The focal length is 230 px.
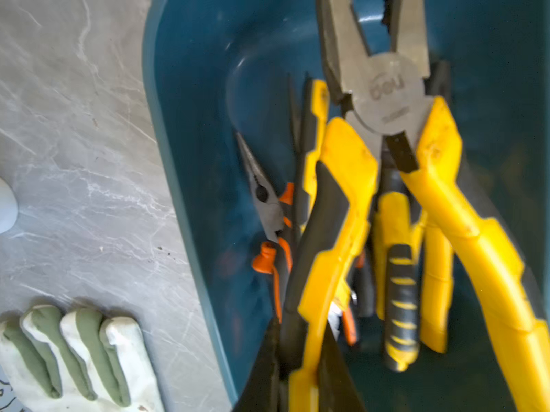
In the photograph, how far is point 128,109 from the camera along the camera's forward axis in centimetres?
17.5

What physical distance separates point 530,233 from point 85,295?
12.37 inches

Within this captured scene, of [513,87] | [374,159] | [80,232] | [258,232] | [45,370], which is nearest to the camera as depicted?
[374,159]

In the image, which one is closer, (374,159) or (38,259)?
(374,159)

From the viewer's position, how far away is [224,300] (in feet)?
0.434

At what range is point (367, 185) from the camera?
6.3 cm

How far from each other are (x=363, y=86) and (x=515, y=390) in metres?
0.101

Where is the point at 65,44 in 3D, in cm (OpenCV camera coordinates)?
(-14.6, -10.7, 17.2)

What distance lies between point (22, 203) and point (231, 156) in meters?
0.185

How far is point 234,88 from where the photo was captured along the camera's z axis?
0.156 m

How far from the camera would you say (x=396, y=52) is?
0.073m

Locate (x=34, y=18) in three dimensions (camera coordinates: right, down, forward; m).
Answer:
(-0.166, -0.123, 0.171)

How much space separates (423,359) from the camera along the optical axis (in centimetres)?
15.8

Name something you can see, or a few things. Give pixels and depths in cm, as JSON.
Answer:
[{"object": "large pliers", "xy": [386, 93], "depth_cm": 6.4}]

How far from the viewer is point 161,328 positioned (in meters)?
0.215

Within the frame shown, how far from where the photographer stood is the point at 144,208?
191mm

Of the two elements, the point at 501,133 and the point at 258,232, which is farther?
the point at 258,232

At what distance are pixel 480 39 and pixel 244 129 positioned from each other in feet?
0.454
